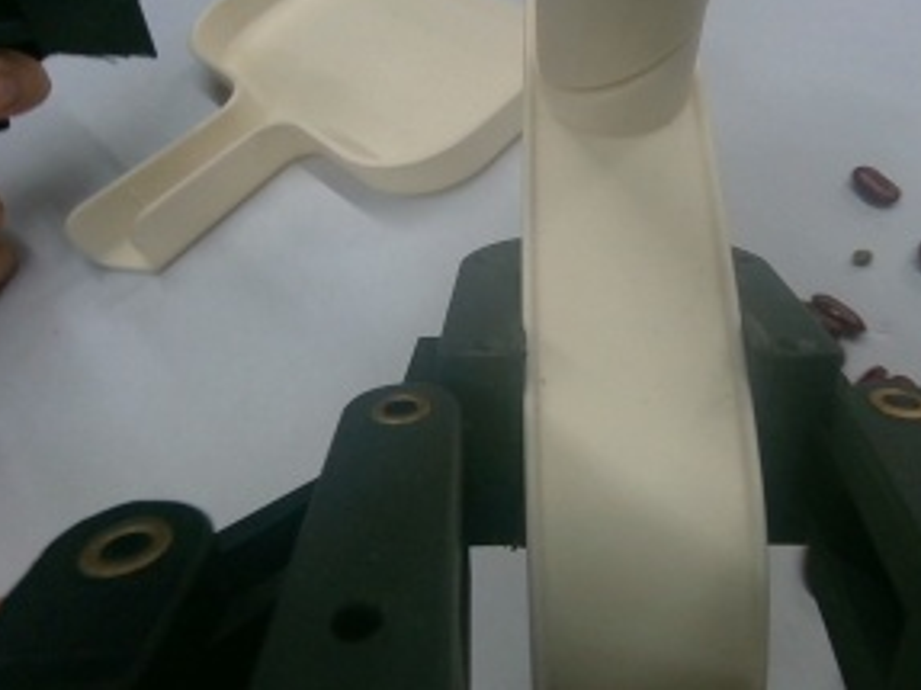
Q: Wider than 0.016 meters? I mean the handle at [149, 216]. Write 1 for yes and 0 for no.
A: 1
Q: Could you tell me how long the handle at [149, 216] is in the real world? In meters, please.
A: 0.085 meters
Q: Between the dustpan at [361, 52] and the handle at [149, 216], what's the distance? In meters, please.
A: 0.111 meters
Q: What depth does the camera see the handle at [149, 216] at? In meters, please.
A: 0.235 meters
